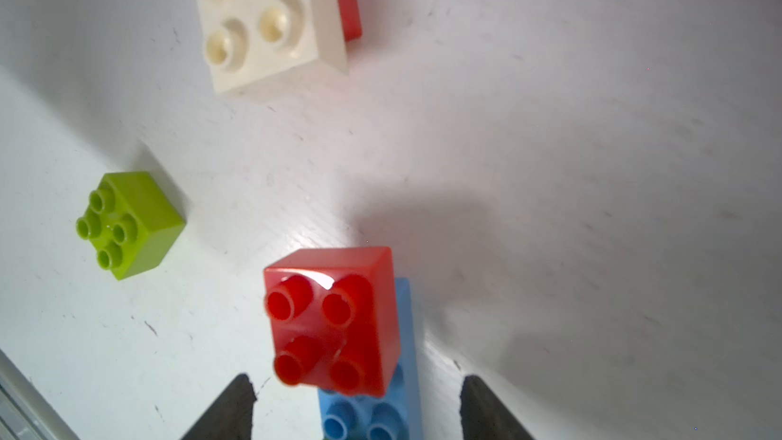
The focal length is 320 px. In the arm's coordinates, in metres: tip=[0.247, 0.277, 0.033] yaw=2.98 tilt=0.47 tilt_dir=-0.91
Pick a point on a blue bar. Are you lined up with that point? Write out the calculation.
Blue bar: pixel (357, 422)
Where the gripper would land: (376, 344)
Error right in the picture ≈ -0.001 m
Error up in the picture ≈ -0.014 m
Picture right, in the arm's axes = (cos(yaw), sin(yaw)) = (cos(2.98), sin(2.98)) = (-0.987, 0.161)
Picture up, in the arm's axes = (-sin(yaw), cos(yaw)) = (-0.161, -0.987)
Move = error right × picture right + error up × picture up = -0.001 × (-0.987, 0.161) + (-0.014) × (-0.161, -0.987) = (0.003, 0.014) m
Goal = tip + move = (0.247, 0.277) + (0.003, 0.014) = (0.250, 0.291) m
Length of the move = √(0.003² + 0.014²) = 0.014 m
Lined up (within 0.02 m)? 0.014 < 0.02, so yes
